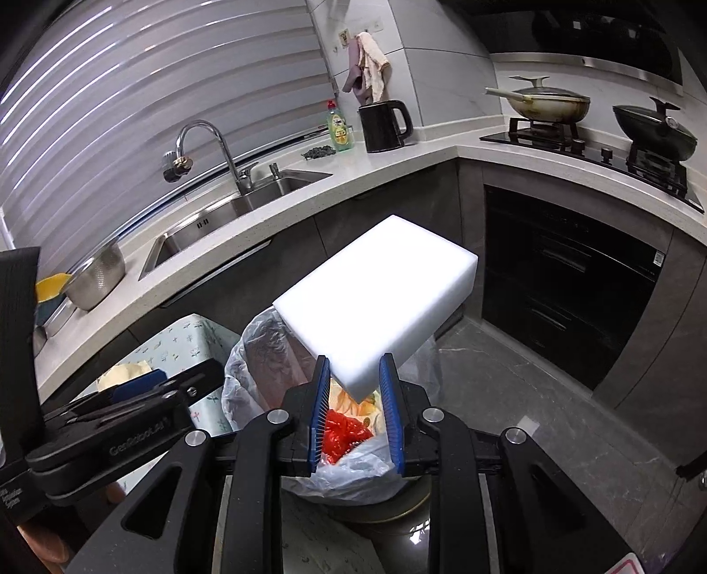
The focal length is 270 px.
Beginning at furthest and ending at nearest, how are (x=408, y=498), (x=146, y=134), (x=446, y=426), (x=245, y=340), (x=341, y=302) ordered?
(x=146, y=134)
(x=408, y=498)
(x=245, y=340)
(x=341, y=302)
(x=446, y=426)

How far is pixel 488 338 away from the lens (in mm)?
1085

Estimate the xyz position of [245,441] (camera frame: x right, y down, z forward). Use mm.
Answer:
(-30, 39, 63)

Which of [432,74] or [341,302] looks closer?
[341,302]

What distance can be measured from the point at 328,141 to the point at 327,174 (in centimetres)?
49.9

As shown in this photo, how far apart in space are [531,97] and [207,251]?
3.138ft

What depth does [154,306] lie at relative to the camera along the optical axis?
18.14 inches

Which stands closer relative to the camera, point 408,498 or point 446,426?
point 446,426

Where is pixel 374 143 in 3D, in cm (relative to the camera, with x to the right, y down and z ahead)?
(6.2, -49.3, 78.3)

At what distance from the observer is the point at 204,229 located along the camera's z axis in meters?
0.877

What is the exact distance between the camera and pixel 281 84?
87.1 centimetres

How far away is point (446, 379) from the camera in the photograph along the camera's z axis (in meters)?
1.007

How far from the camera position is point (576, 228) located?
524 millimetres

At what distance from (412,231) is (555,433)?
3.260 feet

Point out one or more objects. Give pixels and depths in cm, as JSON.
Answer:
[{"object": "white foam block", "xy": [380, 304], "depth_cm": 13.4}]

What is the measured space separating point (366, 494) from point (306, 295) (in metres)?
0.204

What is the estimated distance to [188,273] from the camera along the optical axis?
48.1 cm

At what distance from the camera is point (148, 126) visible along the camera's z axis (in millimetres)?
666
